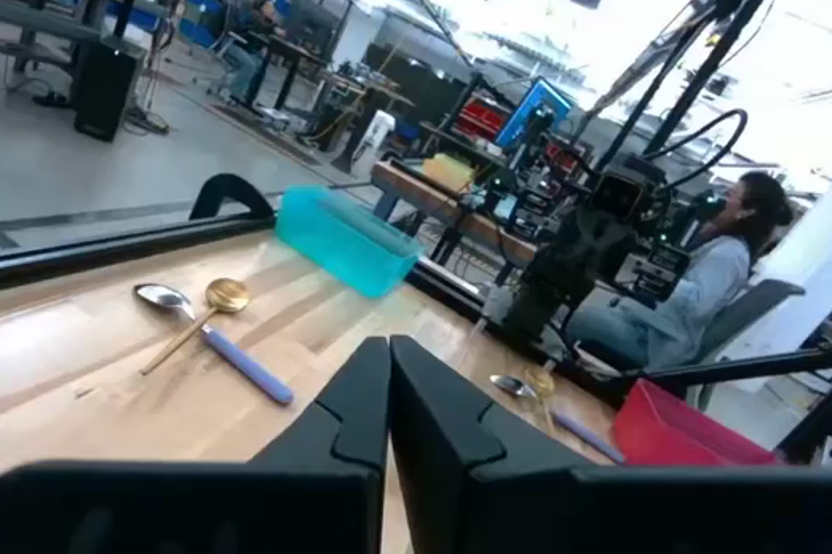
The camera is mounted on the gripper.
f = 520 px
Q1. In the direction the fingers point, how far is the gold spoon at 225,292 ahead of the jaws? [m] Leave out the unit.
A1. 0.34

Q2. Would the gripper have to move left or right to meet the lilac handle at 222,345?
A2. left

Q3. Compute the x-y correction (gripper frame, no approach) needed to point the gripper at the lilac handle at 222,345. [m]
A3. 0.11 left, 0.14 down

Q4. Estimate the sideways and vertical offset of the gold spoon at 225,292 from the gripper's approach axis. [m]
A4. 0.12 left, 0.13 down

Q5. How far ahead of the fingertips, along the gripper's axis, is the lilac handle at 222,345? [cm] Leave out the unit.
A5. 27

